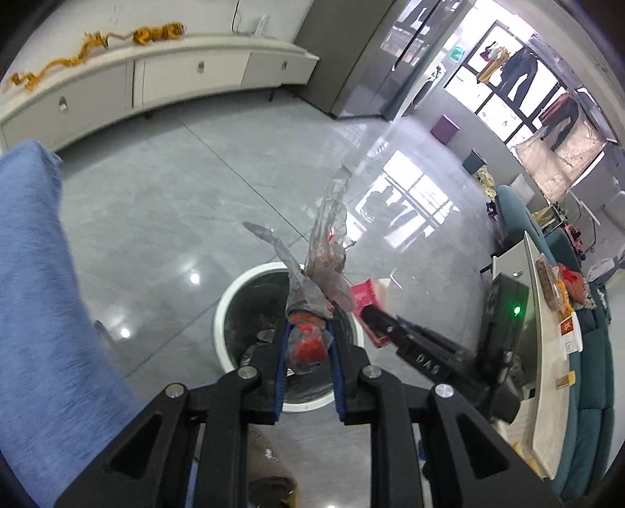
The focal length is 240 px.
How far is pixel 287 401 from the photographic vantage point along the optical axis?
1.015ft

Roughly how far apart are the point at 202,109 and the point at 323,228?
1309 mm

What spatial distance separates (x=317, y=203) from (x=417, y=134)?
2.243 meters

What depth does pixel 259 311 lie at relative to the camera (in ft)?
1.641

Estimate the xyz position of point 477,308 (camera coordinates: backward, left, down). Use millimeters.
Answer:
(-1088, -952, 254)

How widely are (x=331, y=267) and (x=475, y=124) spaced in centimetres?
378.7

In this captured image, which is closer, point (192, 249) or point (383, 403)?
point (383, 403)

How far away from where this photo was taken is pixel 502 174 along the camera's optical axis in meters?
2.463

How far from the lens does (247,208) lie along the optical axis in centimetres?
79.0

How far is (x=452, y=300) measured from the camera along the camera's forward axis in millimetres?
1009

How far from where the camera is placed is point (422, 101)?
2.619 meters

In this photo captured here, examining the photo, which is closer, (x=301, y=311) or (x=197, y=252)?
(x=301, y=311)

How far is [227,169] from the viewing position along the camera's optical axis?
849 mm

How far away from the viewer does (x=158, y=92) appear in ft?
2.246

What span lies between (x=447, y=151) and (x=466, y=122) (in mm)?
646

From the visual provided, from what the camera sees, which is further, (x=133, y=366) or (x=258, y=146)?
(x=258, y=146)

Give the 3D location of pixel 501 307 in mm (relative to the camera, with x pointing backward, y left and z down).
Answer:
(-131, -141, 32)
